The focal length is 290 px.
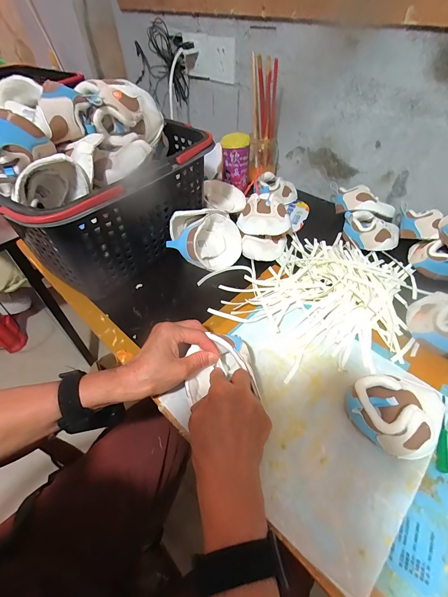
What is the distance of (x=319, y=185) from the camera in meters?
0.715

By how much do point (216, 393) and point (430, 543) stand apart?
0.246m

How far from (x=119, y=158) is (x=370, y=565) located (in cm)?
54.9

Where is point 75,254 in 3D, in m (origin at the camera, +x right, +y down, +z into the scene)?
(-0.216, -0.064, 0.416)

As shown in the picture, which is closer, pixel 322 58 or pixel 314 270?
pixel 314 270

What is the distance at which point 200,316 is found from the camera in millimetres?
463

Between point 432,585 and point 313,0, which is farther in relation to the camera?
point 313,0

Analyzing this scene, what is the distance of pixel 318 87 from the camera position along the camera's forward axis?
0.583 meters

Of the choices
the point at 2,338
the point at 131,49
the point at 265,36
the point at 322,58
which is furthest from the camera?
the point at 2,338

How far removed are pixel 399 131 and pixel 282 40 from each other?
308 mm

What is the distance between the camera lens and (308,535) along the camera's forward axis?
0.274m

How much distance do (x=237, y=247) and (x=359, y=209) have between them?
0.861 feet

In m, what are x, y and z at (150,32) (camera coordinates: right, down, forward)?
(-0.184, -0.667, 0.717)

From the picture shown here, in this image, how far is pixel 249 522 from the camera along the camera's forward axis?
223 mm

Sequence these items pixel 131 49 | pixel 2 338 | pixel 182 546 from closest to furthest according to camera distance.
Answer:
1. pixel 182 546
2. pixel 131 49
3. pixel 2 338

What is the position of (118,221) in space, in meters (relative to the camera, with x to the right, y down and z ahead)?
(-0.160, -0.118, 0.436)

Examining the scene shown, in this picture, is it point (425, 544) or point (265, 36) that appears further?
point (265, 36)

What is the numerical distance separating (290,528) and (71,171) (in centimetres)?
49.0

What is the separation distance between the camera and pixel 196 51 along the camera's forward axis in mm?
742

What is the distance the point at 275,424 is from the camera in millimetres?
344

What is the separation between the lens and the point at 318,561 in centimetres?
26.1

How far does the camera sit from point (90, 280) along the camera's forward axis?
18.14 inches

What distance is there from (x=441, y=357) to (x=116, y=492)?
0.512 m
